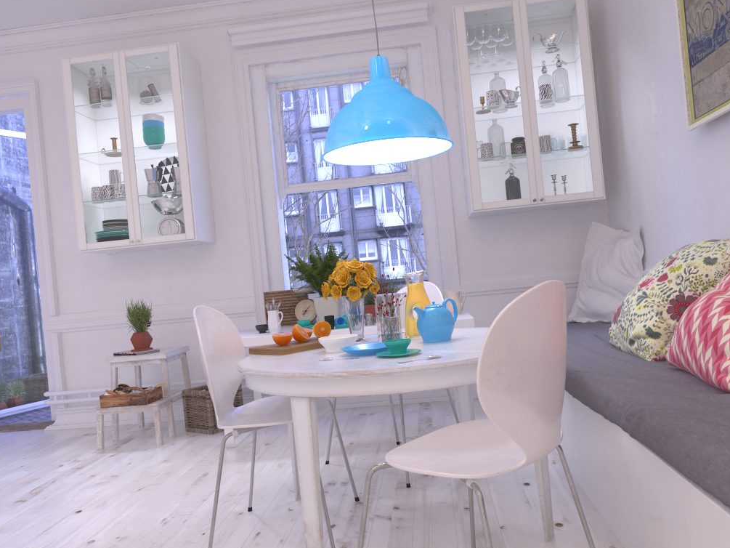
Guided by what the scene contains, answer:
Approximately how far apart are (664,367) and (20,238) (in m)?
5.29

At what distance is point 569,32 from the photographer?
4.00 metres

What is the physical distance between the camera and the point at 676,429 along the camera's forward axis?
4.78ft

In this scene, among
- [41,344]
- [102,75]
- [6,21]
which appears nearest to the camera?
[102,75]

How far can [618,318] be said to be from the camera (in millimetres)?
2662

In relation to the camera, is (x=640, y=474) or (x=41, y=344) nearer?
(x=640, y=474)

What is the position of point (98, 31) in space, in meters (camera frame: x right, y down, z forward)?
(-1.94, -1.76, 4.69)

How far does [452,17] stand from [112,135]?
2364mm

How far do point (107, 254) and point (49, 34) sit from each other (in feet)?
5.46

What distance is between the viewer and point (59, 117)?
4731 millimetres

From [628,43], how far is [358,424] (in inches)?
107

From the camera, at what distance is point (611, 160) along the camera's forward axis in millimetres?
4205

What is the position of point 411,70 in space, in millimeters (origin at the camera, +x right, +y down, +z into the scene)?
(326, -1430, 4522)

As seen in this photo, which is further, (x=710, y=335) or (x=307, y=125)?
(x=307, y=125)

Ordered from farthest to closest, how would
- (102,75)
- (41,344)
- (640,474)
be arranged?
(41,344) → (102,75) → (640,474)

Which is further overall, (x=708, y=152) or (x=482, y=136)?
(x=482, y=136)

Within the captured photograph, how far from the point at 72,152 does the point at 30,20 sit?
3.65 feet

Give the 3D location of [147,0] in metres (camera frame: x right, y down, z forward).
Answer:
(-1.50, -1.89, 4.44)

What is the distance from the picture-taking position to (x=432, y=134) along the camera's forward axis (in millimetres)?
2546

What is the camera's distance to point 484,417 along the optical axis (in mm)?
3809

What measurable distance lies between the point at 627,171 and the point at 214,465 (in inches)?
115

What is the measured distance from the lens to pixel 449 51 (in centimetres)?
446

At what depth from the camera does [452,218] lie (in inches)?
175
